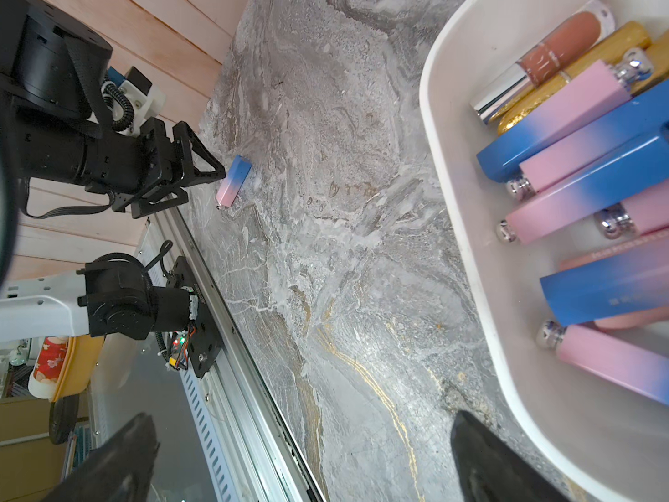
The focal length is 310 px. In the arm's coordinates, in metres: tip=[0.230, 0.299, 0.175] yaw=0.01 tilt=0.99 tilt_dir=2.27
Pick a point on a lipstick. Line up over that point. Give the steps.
Lipstick: at (667, 389)
Where the gripper would land: (473, 382)
Offset right in the picture: about 0.086 m
Offset up in the picture: about 0.006 m (measured parallel to the ground, though from here the point appears below the landing spot)
Picture right, in the arm's axes = (cos(yaw), sin(yaw)) = (cos(0.01), sin(0.01)) = (1.000, 0.010)
Picture up, in the arm's axes = (-sin(yaw), cos(yaw)) = (-0.010, 1.000)
Move = offset right * picture right + offset up * picture up = 0.086 * (1.000, 0.010) + 0.006 * (-0.010, 1.000) = (0.086, 0.007) m
Goal = tip + move = (0.230, 0.299) + (0.086, 0.007) = (0.316, 0.306) m
Length of the move = sqrt(0.086^2 + 0.007^2) = 0.086 m
Lined up before the move (within 0.02 m)? 0.086 >= 0.02, so no
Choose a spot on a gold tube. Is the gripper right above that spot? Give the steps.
Gold tube: at (630, 36)
Where the gripper would land: (473, 382)
Offset right in the picture: about 0.103 m
Offset up in the picture: about 0.171 m
Picture right, in the arm's axes = (cos(yaw), sin(yaw)) = (cos(0.01), sin(0.01)) = (1.000, 0.010)
Picture up, in the arm's axes = (-sin(yaw), cos(yaw)) = (-0.010, 1.000)
Move = offset right * picture right + offset up * picture up = 0.103 * (1.000, 0.010) + 0.171 * (-0.010, 1.000) = (0.101, 0.172) m
Goal = tip + move = (0.230, 0.299) + (0.101, 0.172) = (0.331, 0.471) m
Length of the move = sqrt(0.101^2 + 0.172^2) = 0.199 m
Lined up (within 0.02 m)? 0.199 >= 0.02, so no
